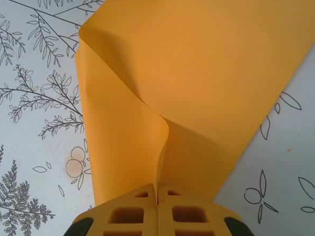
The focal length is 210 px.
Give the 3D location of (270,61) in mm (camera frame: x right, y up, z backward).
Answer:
(48, 24, -89)

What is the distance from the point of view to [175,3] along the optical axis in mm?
101

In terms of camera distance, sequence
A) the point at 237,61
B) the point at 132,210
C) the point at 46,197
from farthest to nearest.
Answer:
the point at 46,197
the point at 237,61
the point at 132,210

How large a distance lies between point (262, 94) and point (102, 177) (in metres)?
0.083

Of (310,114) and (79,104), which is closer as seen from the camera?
(310,114)

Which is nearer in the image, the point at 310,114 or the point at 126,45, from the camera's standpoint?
the point at 310,114

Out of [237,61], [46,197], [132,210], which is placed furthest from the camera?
[46,197]

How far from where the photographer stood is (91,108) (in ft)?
0.349

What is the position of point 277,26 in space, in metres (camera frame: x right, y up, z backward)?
(0.052, 0.039, -0.090)

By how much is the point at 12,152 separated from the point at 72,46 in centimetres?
7.1

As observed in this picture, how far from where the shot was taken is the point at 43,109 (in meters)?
0.119

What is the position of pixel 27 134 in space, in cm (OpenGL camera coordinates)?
(-7.5, -1.0, -12.0)

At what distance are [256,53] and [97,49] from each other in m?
0.078

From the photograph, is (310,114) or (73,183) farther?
(73,183)

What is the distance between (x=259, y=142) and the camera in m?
0.089

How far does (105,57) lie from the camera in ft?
0.356

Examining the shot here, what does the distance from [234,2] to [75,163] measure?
0.110m

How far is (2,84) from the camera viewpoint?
0.421 ft

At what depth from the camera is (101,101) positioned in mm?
106

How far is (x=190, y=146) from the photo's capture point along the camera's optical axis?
0.309ft

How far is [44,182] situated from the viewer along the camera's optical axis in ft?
0.373

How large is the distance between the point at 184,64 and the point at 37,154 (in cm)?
9.4

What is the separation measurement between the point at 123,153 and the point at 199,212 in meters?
0.045
